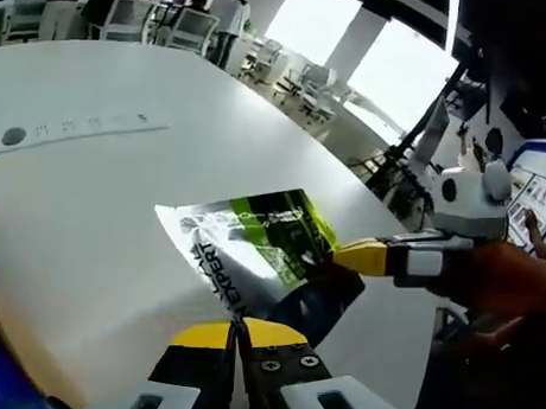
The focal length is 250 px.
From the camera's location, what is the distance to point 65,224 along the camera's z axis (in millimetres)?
174

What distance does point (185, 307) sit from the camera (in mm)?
192

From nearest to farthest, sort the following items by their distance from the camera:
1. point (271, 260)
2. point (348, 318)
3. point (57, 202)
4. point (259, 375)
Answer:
point (259, 375) < point (271, 260) < point (57, 202) < point (348, 318)

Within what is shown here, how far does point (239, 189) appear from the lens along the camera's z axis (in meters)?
0.35

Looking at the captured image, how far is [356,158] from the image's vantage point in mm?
2112

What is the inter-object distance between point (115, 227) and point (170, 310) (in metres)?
0.10

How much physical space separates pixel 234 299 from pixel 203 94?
1.805 ft

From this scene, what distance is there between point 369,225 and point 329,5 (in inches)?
211.51

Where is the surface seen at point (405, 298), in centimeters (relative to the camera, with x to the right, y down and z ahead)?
(24.0, 16.2, 38.0)

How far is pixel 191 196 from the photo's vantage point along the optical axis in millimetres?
291

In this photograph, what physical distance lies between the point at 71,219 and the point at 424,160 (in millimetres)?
957

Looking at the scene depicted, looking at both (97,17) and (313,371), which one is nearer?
(313,371)

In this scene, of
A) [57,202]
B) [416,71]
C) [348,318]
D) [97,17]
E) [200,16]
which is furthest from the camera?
[416,71]

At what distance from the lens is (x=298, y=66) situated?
14.005 feet

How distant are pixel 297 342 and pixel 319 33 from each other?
5422 mm

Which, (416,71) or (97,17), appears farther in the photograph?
(416,71)

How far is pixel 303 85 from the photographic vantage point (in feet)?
12.60

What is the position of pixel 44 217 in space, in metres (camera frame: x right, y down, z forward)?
(-0.212, 0.011, 0.163)

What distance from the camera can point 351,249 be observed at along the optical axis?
19.9cm

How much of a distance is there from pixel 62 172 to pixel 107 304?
16.4 cm

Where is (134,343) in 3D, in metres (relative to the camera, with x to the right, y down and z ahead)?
(-0.101, 0.106, 0.147)

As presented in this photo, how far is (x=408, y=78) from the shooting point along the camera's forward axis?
12.022 feet
